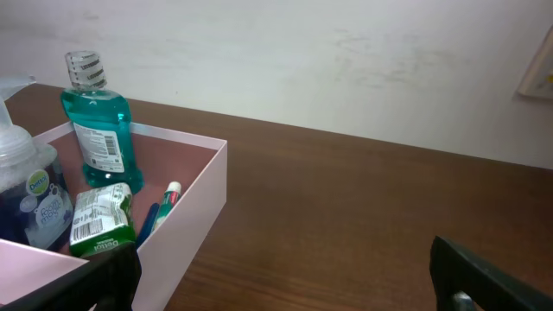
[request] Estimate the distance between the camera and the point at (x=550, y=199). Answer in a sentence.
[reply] The distance from the camera to the point at (x=550, y=199) is 47.4 centimetres.
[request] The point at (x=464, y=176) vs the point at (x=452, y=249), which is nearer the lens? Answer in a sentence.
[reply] Comparing the point at (x=464, y=176) with the point at (x=452, y=249), the nearer to the camera is the point at (x=452, y=249).
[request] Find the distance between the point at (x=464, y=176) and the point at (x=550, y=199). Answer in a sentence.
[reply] The real-world distance between the point at (x=464, y=176) and the point at (x=550, y=199) is approximately 13.2 centimetres.
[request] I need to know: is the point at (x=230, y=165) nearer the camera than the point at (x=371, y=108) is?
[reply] yep
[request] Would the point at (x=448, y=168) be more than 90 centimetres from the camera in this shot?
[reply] nope
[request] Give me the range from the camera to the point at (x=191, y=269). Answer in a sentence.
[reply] From the viewpoint of this photo, the point at (x=191, y=269) is 28.4 centimetres away.
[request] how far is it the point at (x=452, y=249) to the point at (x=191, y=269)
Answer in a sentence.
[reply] The point at (x=191, y=269) lies at a distance from the point at (x=452, y=249) of about 26.0 centimetres.
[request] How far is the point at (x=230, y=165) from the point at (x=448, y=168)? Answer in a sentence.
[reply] The segment joining the point at (x=230, y=165) and the point at (x=448, y=168) has a length of 41.4 centimetres.
